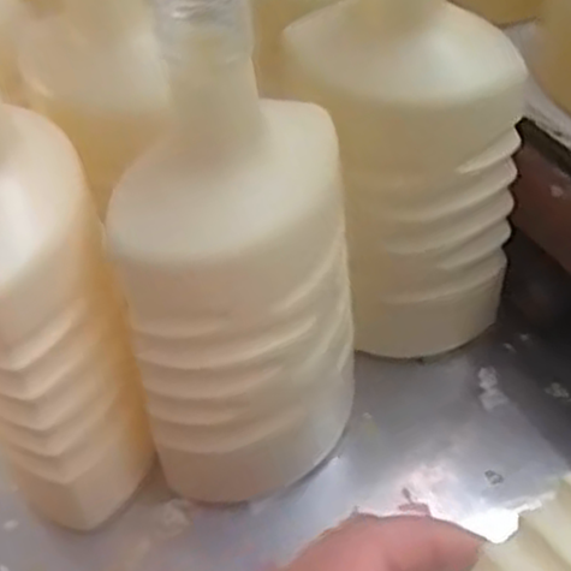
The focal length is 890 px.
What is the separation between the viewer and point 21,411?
1.111 ft

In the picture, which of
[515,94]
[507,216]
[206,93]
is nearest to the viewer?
[206,93]

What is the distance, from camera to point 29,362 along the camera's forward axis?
317 mm

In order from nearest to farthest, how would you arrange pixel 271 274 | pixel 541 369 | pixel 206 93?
pixel 206 93
pixel 271 274
pixel 541 369

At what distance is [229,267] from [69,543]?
183 mm

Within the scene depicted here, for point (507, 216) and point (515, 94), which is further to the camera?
point (507, 216)

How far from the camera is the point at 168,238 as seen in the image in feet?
0.971

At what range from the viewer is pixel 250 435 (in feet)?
1.238

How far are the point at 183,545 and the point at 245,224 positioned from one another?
180mm

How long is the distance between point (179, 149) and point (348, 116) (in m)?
0.080

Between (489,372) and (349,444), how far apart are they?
0.081 metres

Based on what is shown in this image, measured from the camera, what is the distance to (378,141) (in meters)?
0.350

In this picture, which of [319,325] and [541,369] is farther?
[541,369]

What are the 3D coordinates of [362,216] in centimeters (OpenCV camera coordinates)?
(3.2, -2.9, 37.5)

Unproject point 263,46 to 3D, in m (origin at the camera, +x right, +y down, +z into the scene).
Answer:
(-0.010, -0.109, 0.398)

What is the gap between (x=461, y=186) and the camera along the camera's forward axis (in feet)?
1.217

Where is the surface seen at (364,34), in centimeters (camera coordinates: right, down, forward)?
(3.1, -9.7, 34.0)

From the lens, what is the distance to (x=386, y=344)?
0.448 metres

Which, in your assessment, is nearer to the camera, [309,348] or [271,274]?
[271,274]

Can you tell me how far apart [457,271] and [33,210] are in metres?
0.199

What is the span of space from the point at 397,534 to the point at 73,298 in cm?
13.3

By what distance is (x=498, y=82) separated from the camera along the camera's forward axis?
0.339 m

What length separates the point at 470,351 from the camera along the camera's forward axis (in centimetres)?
47.0
